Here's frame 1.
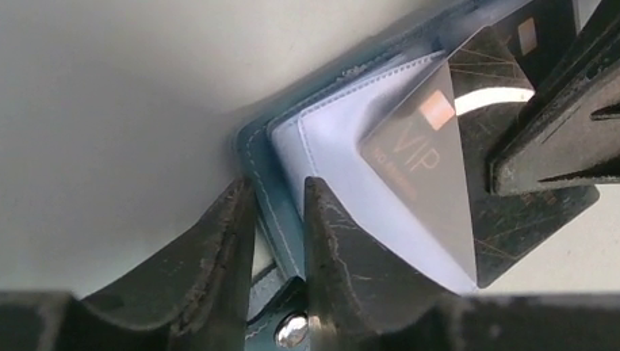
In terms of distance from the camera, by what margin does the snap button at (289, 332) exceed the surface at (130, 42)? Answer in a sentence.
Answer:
It's 4 centimetres deeper.
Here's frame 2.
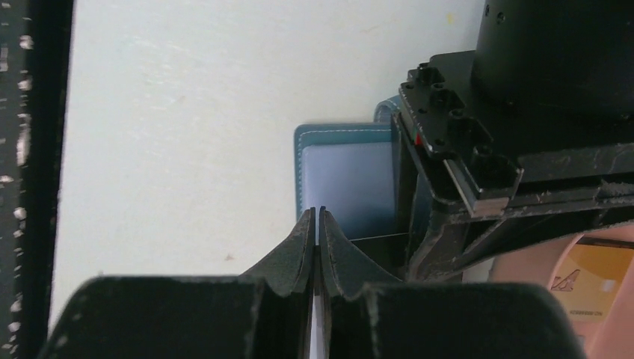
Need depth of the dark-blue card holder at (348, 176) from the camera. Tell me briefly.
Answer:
Somewhere near 16 centimetres.
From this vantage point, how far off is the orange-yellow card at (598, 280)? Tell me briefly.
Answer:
20 centimetres, roughly.
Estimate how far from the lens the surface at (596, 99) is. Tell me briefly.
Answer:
Somewhere near 9 centimetres.
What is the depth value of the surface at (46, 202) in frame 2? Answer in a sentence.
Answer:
I'd say 16 centimetres.
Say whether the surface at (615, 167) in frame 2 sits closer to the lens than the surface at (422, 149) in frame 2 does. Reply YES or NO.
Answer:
YES
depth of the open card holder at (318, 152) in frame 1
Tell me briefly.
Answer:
About 16 centimetres from the camera.
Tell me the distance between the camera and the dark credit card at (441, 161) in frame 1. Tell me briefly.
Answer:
18 centimetres.
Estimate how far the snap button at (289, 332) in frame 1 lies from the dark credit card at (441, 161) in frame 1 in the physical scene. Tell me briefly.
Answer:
Around 7 centimetres, point to point.
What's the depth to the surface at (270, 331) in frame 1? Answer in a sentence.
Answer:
The depth is 16 centimetres.
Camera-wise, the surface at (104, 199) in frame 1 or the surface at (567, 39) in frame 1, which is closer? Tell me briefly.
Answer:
the surface at (104, 199) in frame 1
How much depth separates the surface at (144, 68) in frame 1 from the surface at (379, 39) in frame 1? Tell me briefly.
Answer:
Close to 4 centimetres.
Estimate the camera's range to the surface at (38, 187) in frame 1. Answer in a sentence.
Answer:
That's 12 centimetres.
